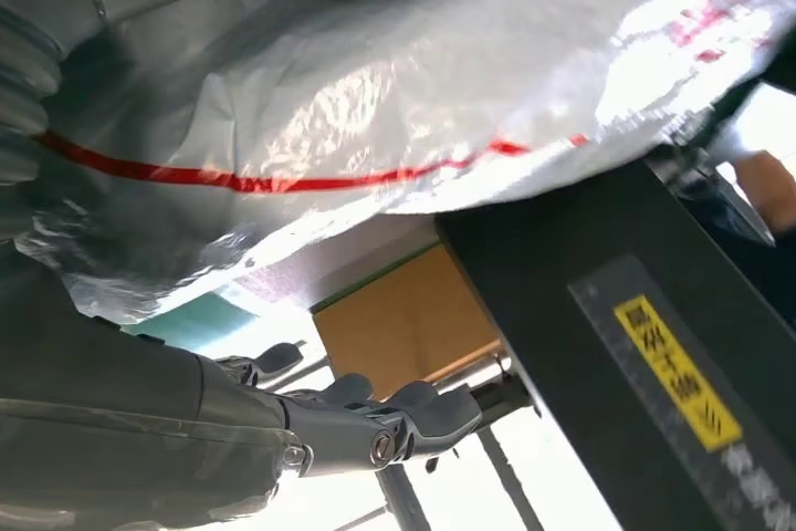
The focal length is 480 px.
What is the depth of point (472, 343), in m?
0.482
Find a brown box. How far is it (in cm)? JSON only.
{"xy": [409, 321], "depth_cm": 50.9}
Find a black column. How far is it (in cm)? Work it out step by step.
Position in the image: (614, 366)
Edges: (556, 422), (756, 290)
Size in pixels = √((756 - 556)² + (422 - 290)²) = 240 px
Actual size ≈ 15.0 cm
Distance from the camera = focal length × actual size / size in pixels = 480 × 15.0 / 240 = 30.0 cm
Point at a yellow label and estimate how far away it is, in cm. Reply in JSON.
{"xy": [677, 373], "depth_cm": 29.2}
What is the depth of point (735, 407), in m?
0.278
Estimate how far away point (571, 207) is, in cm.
34.4
